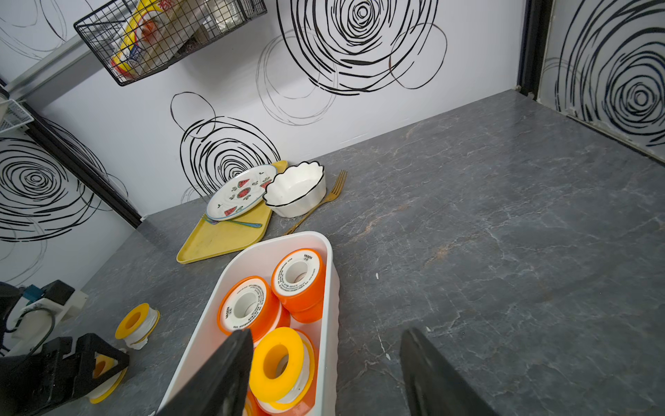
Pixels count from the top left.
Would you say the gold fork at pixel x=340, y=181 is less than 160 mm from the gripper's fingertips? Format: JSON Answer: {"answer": false}
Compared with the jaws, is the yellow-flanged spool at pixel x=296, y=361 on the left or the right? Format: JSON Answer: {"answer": "left"}
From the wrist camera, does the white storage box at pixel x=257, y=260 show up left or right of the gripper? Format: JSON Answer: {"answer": "left"}
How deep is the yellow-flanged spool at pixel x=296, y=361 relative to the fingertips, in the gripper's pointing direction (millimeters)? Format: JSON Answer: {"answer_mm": 68}
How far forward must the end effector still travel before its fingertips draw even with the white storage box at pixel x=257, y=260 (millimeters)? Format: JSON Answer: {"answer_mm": 213}
